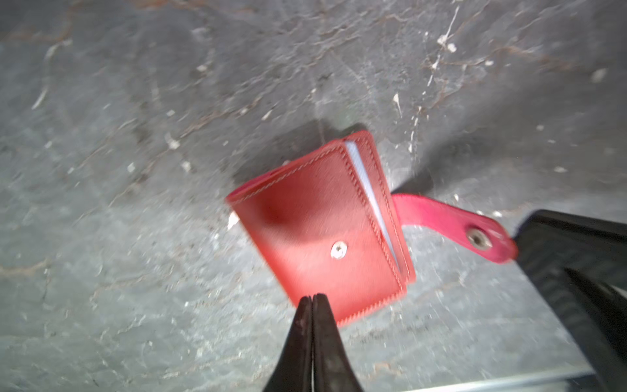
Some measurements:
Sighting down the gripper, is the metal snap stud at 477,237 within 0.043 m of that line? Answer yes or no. no
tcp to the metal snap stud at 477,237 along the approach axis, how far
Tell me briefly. The metal snap stud at 477,237 is 0.014 m ahead.
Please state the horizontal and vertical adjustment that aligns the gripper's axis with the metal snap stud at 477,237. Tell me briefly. Move 0.073 m to the right and 0.025 m up.
